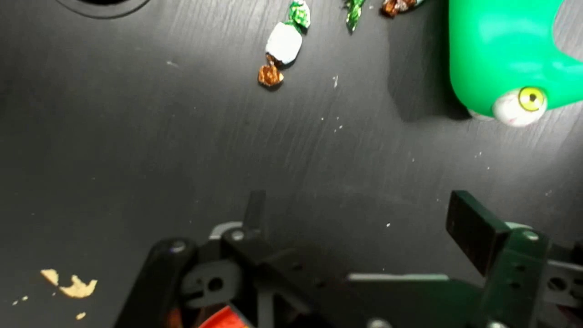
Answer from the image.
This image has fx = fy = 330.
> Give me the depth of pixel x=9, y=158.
approximately 23.6 cm
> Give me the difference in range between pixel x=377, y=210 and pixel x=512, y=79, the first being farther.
approximately 7.1 cm
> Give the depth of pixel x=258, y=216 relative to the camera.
approximately 13.0 cm
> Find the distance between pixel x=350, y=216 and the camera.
approximately 26.5 cm
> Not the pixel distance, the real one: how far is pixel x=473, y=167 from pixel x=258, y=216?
approximately 20.8 cm
